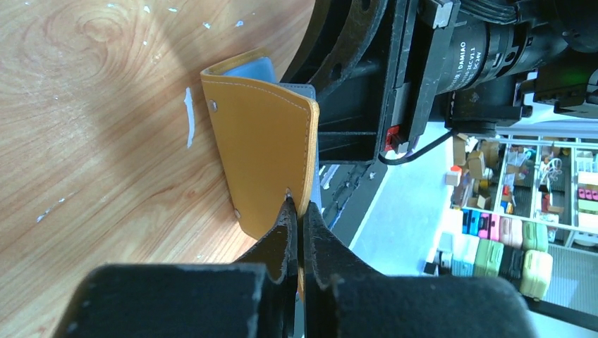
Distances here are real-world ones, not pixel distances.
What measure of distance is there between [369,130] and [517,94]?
9.61 inches

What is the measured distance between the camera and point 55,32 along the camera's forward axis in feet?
0.394

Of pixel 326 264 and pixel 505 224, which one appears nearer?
pixel 326 264

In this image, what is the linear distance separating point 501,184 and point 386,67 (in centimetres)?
484.8

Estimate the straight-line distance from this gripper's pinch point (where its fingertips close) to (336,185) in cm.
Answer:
17.7

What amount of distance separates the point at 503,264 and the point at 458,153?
148.1 centimetres

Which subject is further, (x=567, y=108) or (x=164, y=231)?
(x=567, y=108)

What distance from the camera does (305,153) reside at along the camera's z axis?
12.3 cm

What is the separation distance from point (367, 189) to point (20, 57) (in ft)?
1.091

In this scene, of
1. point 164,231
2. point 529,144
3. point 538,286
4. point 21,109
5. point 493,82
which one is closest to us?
point 21,109

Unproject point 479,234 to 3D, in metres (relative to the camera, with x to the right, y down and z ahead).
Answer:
(2.149, 0.762, 3.711)

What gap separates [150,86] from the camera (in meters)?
0.153

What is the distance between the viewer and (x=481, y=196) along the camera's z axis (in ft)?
13.693

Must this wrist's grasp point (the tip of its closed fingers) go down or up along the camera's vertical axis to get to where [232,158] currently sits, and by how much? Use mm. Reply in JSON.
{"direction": "up", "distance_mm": 25}

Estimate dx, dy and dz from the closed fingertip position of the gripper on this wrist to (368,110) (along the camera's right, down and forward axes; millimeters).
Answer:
(36, -51, 17)

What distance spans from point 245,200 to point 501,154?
5.257m

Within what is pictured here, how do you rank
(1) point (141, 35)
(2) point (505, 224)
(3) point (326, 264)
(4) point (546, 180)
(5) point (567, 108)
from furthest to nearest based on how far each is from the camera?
(4) point (546, 180) → (2) point (505, 224) → (5) point (567, 108) → (1) point (141, 35) → (3) point (326, 264)

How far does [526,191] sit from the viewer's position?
13.123ft

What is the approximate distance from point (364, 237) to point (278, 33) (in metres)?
0.274

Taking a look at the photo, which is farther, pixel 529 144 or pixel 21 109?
pixel 529 144

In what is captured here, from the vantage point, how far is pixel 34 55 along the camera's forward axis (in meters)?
0.116

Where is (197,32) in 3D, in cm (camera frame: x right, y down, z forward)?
(-6.1, -7.9, 17.0)

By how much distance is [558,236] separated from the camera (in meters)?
3.628

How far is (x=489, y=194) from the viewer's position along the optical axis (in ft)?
13.651

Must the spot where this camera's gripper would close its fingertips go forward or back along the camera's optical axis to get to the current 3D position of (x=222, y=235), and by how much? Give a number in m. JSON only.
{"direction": "forward", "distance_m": 0.055}

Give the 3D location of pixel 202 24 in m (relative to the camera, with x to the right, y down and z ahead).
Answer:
(-0.058, -0.084, 0.173)

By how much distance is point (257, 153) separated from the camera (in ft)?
0.510
